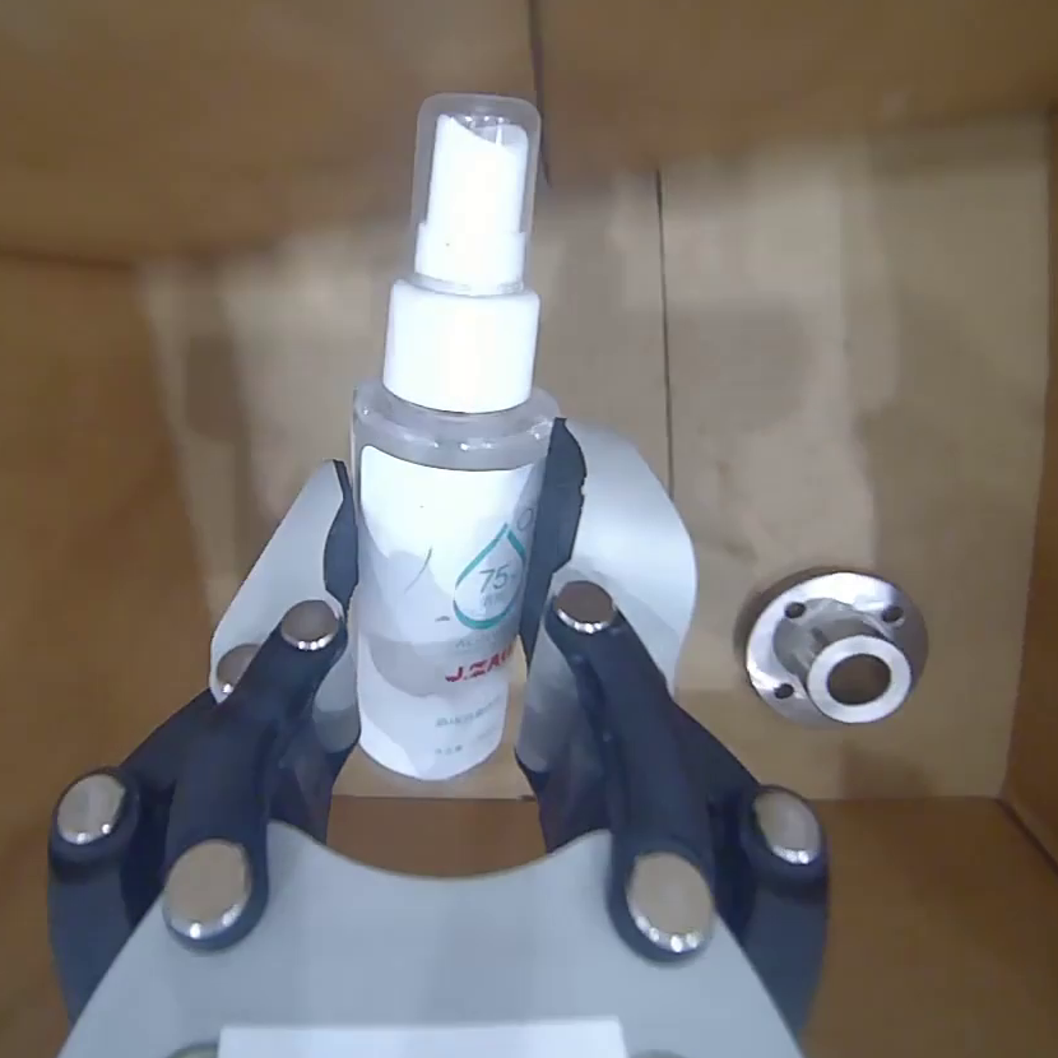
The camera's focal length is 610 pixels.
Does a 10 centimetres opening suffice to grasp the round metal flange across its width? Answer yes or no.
Yes.
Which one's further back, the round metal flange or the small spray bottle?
round metal flange
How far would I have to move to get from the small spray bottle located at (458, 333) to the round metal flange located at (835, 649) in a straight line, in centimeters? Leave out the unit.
15.8
